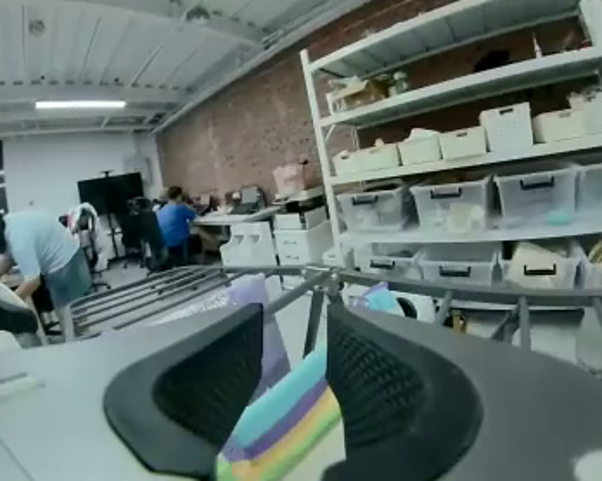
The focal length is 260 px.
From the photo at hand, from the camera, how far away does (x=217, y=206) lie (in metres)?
3.904

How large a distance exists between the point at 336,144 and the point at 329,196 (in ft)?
2.629

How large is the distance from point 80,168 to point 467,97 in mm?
5661

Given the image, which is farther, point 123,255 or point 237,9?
point 123,255

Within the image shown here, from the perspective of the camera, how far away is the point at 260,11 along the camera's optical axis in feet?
6.618

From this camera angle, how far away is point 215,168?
12.071ft

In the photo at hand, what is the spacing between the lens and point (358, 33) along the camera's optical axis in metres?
1.833

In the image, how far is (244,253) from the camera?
7.490 feet

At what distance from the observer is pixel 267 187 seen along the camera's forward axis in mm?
3109

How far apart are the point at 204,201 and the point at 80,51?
8.616 feet

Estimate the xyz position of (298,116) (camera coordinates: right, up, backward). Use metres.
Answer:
(-0.022, 1.292, -2.525)

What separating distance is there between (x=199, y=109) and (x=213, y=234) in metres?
1.982

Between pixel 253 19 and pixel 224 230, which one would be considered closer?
pixel 253 19

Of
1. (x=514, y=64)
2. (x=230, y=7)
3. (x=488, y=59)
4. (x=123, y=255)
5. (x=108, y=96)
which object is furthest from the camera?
(x=123, y=255)

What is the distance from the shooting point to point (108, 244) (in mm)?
4392

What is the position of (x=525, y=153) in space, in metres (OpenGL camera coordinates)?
(1.119, 0.370, -1.018)

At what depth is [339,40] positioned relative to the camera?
1.960 metres

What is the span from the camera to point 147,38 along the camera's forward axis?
2023 mm

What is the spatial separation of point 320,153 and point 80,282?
1.837 m

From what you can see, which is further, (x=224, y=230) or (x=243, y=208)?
(x=224, y=230)

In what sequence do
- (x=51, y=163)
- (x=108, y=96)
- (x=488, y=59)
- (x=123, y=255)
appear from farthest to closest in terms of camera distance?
(x=123, y=255) > (x=51, y=163) > (x=108, y=96) > (x=488, y=59)

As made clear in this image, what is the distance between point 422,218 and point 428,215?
3.8 centimetres

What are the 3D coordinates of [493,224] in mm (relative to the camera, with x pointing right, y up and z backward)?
(1070, 46, -1282)
